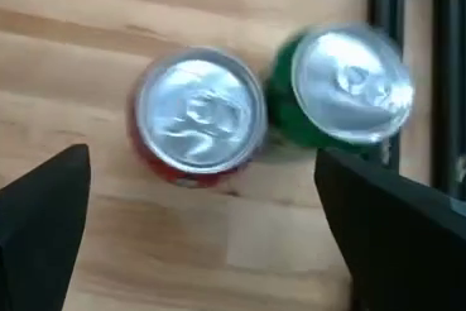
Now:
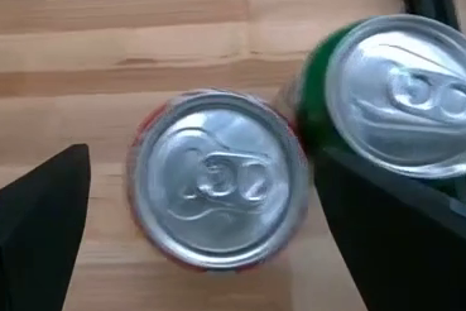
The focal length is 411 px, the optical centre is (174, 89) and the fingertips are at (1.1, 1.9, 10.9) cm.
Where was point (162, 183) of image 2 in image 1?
[158, 107]
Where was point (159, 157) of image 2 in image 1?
[160, 87]
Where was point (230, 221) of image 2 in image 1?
[206, 143]
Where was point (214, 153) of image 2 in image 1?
[202, 92]
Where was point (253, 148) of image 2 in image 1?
[231, 95]
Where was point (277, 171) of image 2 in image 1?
[244, 114]
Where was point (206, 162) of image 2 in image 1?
[195, 97]
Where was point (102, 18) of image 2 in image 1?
out of view
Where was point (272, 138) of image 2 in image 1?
[245, 91]
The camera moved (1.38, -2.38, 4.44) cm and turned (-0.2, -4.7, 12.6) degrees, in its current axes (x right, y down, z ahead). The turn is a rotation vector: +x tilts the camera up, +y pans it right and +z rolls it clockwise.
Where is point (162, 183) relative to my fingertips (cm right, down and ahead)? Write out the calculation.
In image 1: (158, 107)
Lens distortion: small
Without the rotation = (158, 107) rotated by (0.2, 4.7, -12.6) degrees = (196, 105)
Disparity in y = 105 − 183 = -78 px
Pixels from centre = 105 − 89 = 16 px
Depth = (focal length × move down − pixels from centre × move ahead) ÷ disparity = (411 × (-2.38) − 16 × 4.44) ÷ (-78) = (-978.18 − 71.04) ÷ (-78) = -1049.22 ÷ (-78) = 13.5 cm
Right of the camera = (x − centre x) × depth ÷ focal length = (162 − 174) × 13.5 ÷ 411 = -0.4 cm
Down from the camera = (y − centre y) × depth ÷ focal length = (183 − 89) × 13.5 ÷ 411 = 3.1 cm
From the fingertips = (right, down, depth) − fingertips = (-0.4, 3.1, 13.5) − (1.1, 1.9, 10.9) = (-1.5, 1.2, 2.6) cm
Is that point where the fingertips would close? no
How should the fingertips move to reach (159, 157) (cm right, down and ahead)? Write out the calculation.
In image 1: (160, 87)
Lens distortion: small
Without the rotation = (160, 87) rotated by (0.2, 4.7, -12.6) degrees = (193, 85)
Disparity in y = 85 − 157 = -72 px
Pixels from centre = 85 − 89 = -4 px
Depth = (focal length × move down − pixels from centre × move ahead) ÷ disparity = (411 × (-2.38) − (-4) × 4.44) ÷ (-72) = (-978.18 − (-17.76)) ÷ (-72) = -960.42 ÷ (-72) = 13.3 cm
Right of the camera = (x − centre x) × depth ÷ focal length = (159 − 174) × 13.3 ÷ 411 = -0.5 cm
Down from the camera = (y − centre y) × depth ÷ focal length = (157 − 89) × 13.3 ÷ 411 = 2.2 cm
From the fingertips = (right, down, depth) − fingertips = (-0.5, 2.2, 13.3) − (1.1, 1.9, 10.9) = (-1.6, 0.3, 2.4) cm
Is that point where the fingertips would close? no
